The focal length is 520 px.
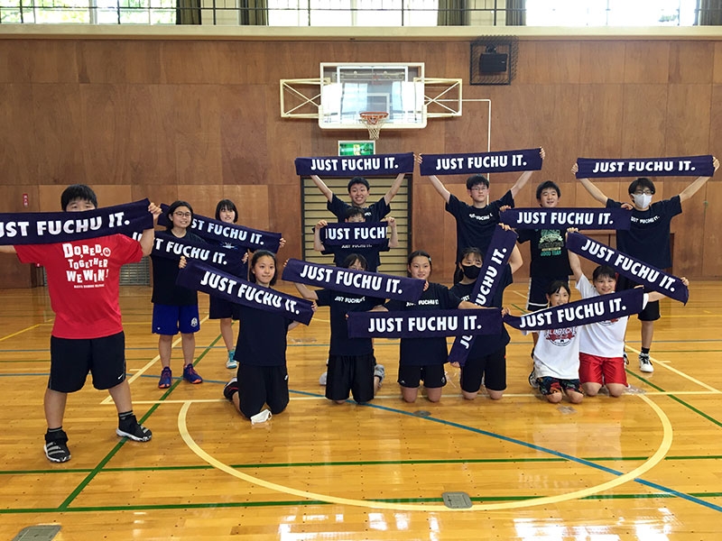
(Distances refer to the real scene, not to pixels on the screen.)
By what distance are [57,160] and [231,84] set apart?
16.7ft

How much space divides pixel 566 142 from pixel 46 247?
13.5 metres

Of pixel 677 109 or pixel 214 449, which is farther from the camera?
pixel 677 109

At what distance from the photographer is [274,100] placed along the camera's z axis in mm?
14156

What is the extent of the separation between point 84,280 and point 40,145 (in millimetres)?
11962

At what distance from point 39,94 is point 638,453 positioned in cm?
1560

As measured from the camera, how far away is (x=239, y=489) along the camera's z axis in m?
4.05

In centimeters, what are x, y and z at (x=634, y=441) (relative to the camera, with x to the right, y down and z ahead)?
(253, 158, 484)

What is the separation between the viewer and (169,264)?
6227 mm

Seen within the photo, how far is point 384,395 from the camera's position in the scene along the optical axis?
614 centimetres

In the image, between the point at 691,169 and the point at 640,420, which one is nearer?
the point at 640,420

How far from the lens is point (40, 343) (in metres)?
8.70

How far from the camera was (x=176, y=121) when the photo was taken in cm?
1409

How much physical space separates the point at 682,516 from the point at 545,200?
4008 mm

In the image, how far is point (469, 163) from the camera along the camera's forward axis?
23.8 ft

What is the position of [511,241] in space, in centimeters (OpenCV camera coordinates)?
(166, -32, 577)

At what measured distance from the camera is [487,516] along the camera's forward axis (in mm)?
3686

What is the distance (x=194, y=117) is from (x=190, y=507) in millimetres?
12269

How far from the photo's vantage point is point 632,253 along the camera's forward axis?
675cm

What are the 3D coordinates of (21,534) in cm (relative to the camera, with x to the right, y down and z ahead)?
(-226, 175, 347)

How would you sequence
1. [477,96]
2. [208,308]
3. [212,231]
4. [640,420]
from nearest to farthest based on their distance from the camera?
1. [640,420]
2. [212,231]
3. [208,308]
4. [477,96]

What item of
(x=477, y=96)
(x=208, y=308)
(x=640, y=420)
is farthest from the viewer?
(x=477, y=96)

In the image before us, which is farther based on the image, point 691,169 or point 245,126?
point 245,126
